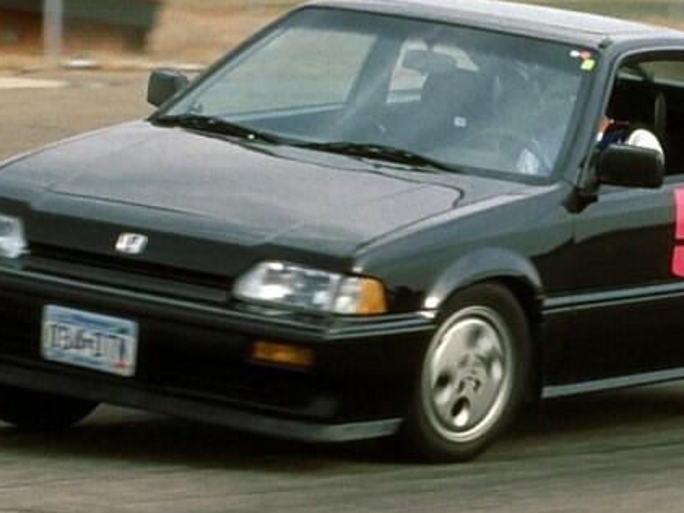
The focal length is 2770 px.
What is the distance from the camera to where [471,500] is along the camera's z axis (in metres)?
8.14

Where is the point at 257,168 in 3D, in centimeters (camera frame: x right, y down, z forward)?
(-27, -28, 887)

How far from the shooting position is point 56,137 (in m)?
19.8

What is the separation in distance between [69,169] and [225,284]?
0.89 metres

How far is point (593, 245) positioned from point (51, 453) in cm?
190

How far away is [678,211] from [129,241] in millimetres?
2127

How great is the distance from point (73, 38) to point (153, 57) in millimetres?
867

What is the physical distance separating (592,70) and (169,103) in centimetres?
150

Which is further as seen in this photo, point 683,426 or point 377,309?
point 683,426

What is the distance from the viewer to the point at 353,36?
974 cm

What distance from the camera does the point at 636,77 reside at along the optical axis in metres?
9.95

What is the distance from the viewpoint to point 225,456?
8766 mm

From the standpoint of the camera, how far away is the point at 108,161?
29.3 feet

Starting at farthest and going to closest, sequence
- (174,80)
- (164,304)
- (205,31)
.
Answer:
(205,31)
(174,80)
(164,304)

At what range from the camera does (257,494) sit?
26.5ft

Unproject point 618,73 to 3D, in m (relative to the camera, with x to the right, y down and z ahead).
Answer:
(0.96, -0.64, 9.65)

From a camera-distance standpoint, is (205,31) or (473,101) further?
(205,31)

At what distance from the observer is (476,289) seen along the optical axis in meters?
8.62

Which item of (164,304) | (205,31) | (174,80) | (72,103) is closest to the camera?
(164,304)

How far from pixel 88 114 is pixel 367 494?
44.9 feet

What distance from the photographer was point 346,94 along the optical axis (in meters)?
9.51

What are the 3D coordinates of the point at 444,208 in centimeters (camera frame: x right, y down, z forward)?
(32, -15, 864)

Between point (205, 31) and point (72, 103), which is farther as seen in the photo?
point (205, 31)
